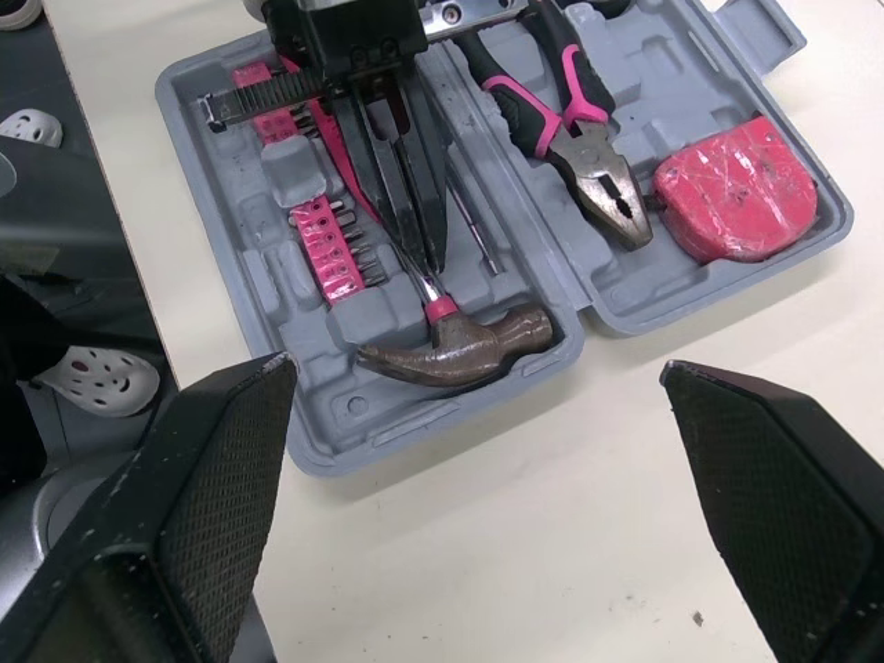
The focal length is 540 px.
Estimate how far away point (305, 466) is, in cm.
19.3
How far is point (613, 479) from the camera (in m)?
0.209
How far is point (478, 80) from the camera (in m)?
0.245
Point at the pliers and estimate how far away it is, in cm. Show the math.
Location: (572, 141)
Edge pixels: (526, 155), (614, 104)
Size in the image = sqrt((614 - 526)^2 + (155 - 104)^2) = 102 px
Physical size ≈ 4.6 cm
Depth = focal length * physical size / size in the image = 540 * 4.6 / 102 = 24.4 cm
